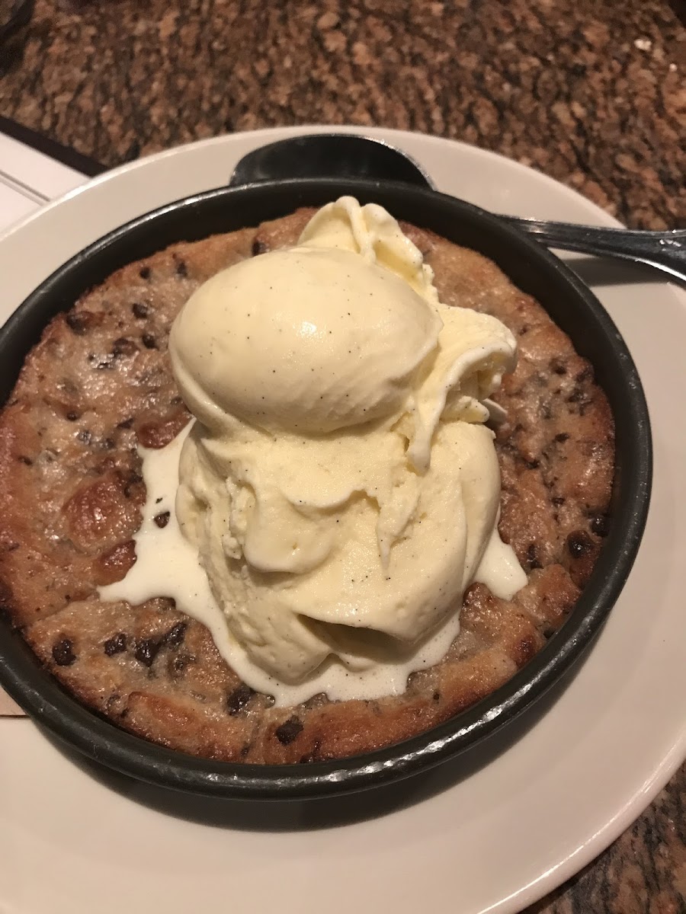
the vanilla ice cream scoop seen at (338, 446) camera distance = 220 mm
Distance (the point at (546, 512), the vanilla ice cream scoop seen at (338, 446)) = 56 mm
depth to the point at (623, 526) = 220 mm
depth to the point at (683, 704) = 225 mm
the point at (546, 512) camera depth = 236 mm
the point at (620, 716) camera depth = 226 mm
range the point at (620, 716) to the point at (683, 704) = 15 mm
